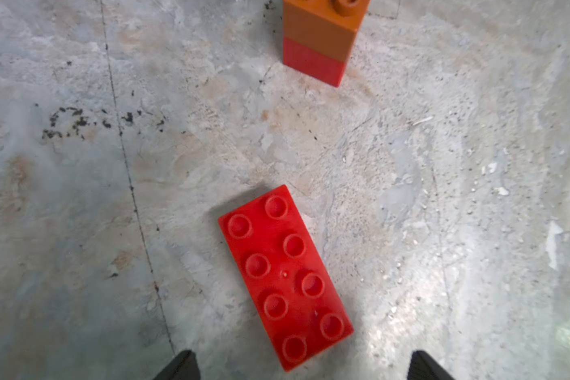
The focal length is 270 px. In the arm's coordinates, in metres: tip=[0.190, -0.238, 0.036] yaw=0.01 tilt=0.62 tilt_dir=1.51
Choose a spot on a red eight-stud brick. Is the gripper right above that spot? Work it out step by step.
Red eight-stud brick: at (286, 279)
Going straight down, the gripper lands at: (302, 347)
Gap right in the image ≈ -0.006 m
Gap up in the image ≈ 0.024 m
Image right, in the arm's axes = (cos(yaw), sin(yaw)) = (cos(0.01), sin(0.01)) = (1.000, 0.010)
Image up, in the arm's axes = (-sin(yaw), cos(yaw)) = (-0.010, 1.000)
Move = gap right × image right + gap up × image up = -0.006 × (1.000, 0.010) + 0.024 × (-0.010, 1.000) = (-0.006, 0.024) m
Target = tip + move = (0.190, -0.238) + (-0.006, 0.024) = (0.184, -0.214) m
Length of the move = √((-0.006)² + 0.024²) = 0.025 m
Lined up (within 0.02 m)? 0.025 ≥ 0.02, so no
